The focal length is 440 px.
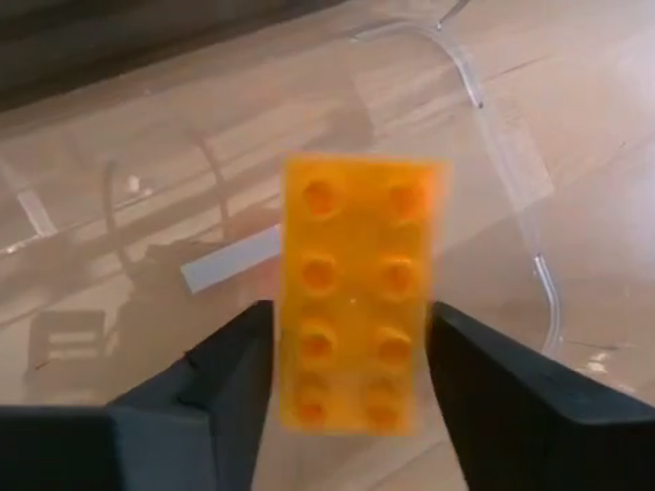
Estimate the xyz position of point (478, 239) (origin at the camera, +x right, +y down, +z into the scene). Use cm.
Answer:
(5.6, -0.2, 16.8)

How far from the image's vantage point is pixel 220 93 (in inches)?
5.48

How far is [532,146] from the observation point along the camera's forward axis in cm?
17.9

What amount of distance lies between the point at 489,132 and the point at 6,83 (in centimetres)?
16.1

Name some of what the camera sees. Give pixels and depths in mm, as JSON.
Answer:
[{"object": "orange block", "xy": [356, 292], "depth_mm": 96}]

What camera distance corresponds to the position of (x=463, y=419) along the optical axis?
3.22 inches

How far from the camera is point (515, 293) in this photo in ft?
0.561

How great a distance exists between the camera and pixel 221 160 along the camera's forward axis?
0.453ft

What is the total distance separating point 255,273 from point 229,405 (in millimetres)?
75

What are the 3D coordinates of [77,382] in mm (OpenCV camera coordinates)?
(-71, 39, 120)

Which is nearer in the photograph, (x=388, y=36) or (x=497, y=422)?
(x=497, y=422)

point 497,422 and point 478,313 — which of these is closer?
point 497,422

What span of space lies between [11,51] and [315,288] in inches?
4.09

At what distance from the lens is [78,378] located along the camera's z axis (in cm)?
12.0

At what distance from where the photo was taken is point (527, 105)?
180 millimetres

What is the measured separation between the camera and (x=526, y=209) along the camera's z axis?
176 millimetres

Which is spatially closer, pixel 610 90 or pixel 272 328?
pixel 272 328

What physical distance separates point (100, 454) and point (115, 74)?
125mm
